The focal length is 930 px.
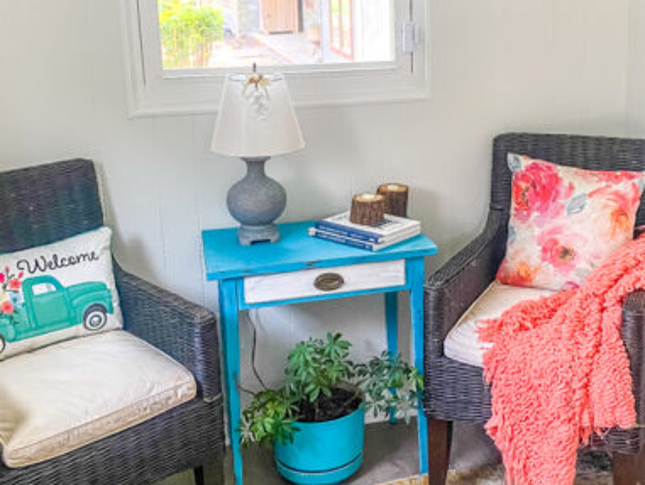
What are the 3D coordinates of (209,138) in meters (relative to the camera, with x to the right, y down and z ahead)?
(-0.33, -0.31, 2.79)

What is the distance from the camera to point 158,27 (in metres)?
2.70

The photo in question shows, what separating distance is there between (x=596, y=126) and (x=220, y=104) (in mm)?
1258

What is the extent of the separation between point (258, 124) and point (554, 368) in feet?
3.27

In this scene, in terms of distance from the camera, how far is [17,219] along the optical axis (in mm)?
2601

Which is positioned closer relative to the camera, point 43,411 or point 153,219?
point 43,411

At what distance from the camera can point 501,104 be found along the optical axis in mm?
2924

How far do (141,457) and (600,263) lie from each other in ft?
4.32

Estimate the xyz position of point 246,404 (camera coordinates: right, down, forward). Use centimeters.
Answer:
(-23, 50, 302)

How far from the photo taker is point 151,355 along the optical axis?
7.99ft

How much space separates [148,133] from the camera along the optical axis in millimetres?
2751

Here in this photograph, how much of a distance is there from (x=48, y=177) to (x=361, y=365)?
102cm

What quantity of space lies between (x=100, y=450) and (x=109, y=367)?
0.71 ft

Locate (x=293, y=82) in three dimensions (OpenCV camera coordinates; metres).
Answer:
(-0.09, -0.48, 2.80)

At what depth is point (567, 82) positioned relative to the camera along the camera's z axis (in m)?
2.93

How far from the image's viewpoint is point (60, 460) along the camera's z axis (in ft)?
7.09

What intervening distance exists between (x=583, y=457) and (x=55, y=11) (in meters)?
1.98

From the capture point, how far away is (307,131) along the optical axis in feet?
9.31

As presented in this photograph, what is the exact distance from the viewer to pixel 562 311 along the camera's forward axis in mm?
2353

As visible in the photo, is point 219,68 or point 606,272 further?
point 219,68
